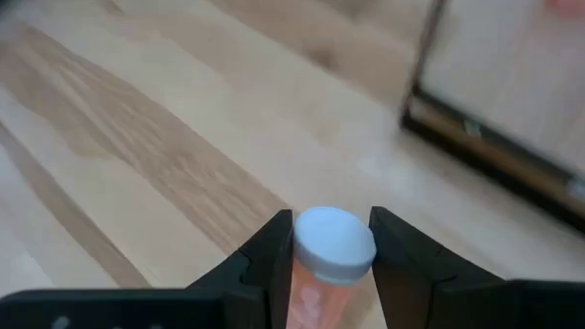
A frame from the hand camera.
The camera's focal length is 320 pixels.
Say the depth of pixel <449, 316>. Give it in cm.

6

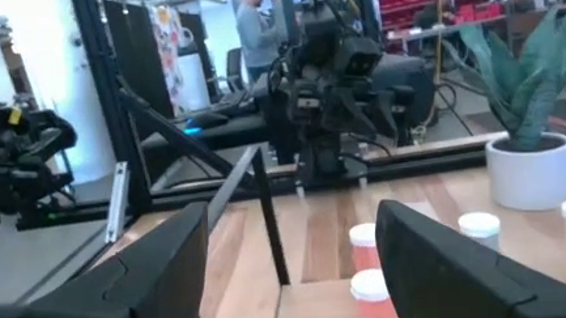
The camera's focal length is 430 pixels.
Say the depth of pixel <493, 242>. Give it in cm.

33

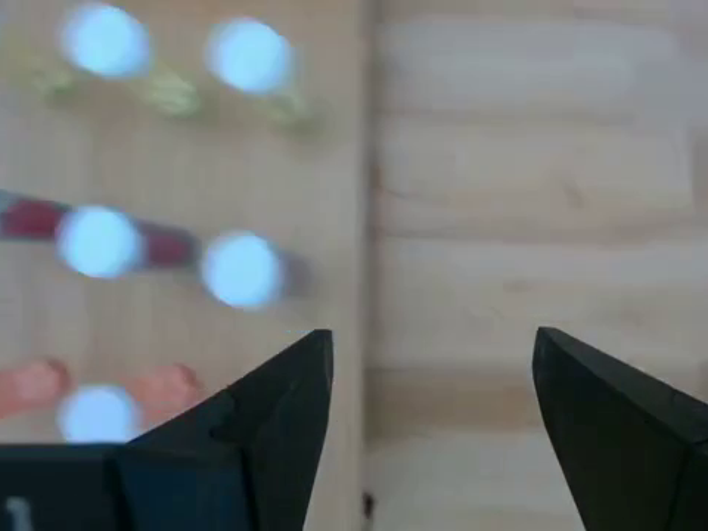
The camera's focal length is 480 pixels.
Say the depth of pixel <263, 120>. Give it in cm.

25

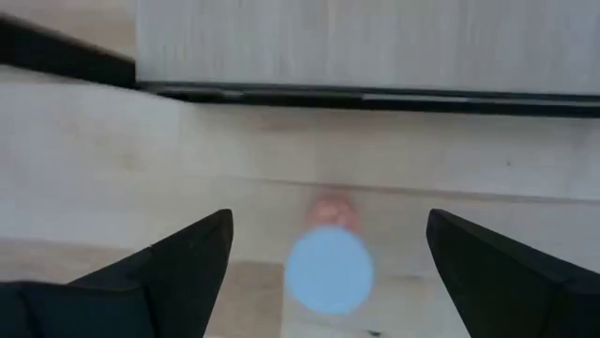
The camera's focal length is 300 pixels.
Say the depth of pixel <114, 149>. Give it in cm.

17

